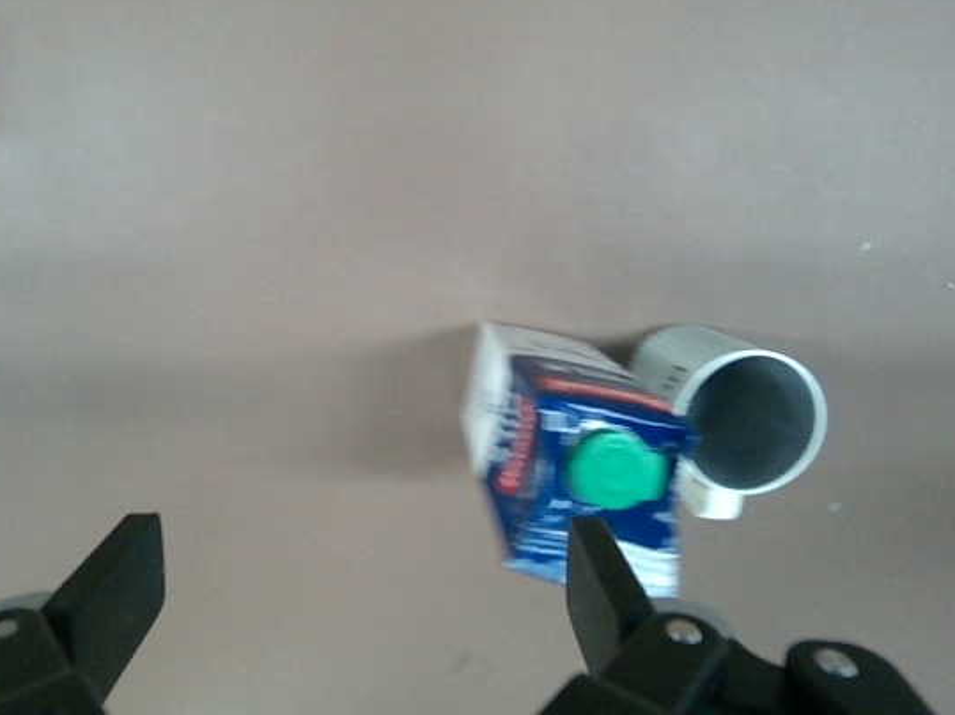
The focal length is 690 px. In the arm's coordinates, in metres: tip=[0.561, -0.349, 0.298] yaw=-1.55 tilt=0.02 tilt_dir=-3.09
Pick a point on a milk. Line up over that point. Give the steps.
Milk: pixel (582, 469)
Where the gripper would land: (393, 342)
Offset right in the image ≈ 0.078 m
Offset up in the image ≈ -0.017 m
Image right, in the arm's axes = (cos(yaw), sin(yaw)) = (cos(-1.55), sin(-1.55)) = (0.021, -1.000)
Image up, in the arm's axes = (-sin(yaw), cos(yaw)) = (1.000, 0.021)
Move = offset right × image right + offset up × image up = 0.078 × (0.021, -1.000) + (-0.017) × (1.000, 0.021) = (-0.015, -0.078) m
New position = tip + move = (0.561, -0.349) + (-0.015, -0.078) = (0.546, -0.427) m
Distance to move = √((-0.015)² + (-0.078)²) = 0.079 m
Lined up before moving (within 0.02 m)? 0.079 ≥ 0.02, so no
